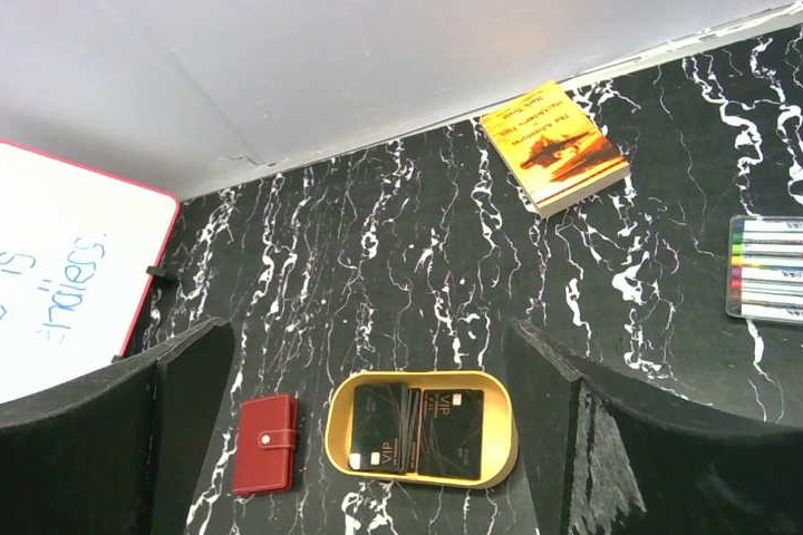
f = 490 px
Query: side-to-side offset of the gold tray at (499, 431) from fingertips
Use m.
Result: 0.113 metres right
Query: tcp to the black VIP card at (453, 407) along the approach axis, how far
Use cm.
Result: 12.6 centimetres
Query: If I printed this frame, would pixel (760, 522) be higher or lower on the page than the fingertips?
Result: lower
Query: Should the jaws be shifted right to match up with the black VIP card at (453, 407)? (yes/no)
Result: yes
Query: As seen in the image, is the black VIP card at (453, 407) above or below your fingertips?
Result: below
